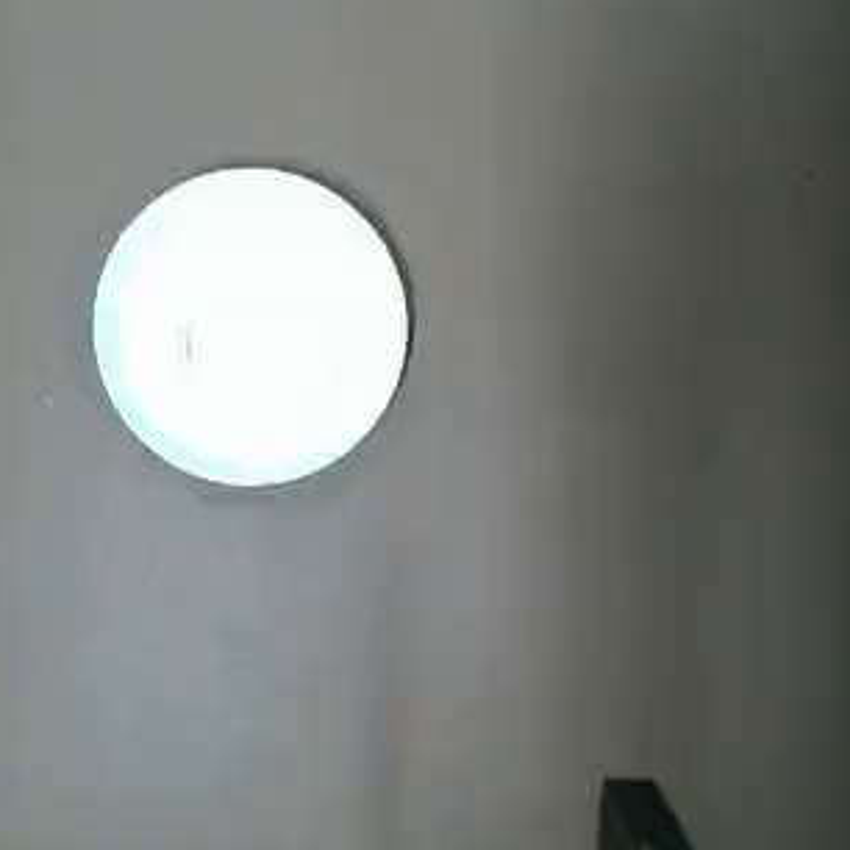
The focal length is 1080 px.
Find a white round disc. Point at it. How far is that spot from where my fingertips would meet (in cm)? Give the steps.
Where the fingertips would meet: at (289, 795), depth ≈ 15.6 cm
White round disc: at (251, 306), depth ≈ 64.6 cm
Ahead = object depth - fingertip depth = 64.6 - 15.6 = 49.0 cm
Right of the fingertips ≈ -4.9 cm
Down from the fingertips ≈ -13.4 cm
Straight-line distance = √(ahead² + right² + down²) = √(49.0² + (-4.9)² + (-13.4)²) = 51.0 cm
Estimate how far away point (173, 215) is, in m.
0.636
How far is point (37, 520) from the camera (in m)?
0.668
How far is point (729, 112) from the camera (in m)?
0.630
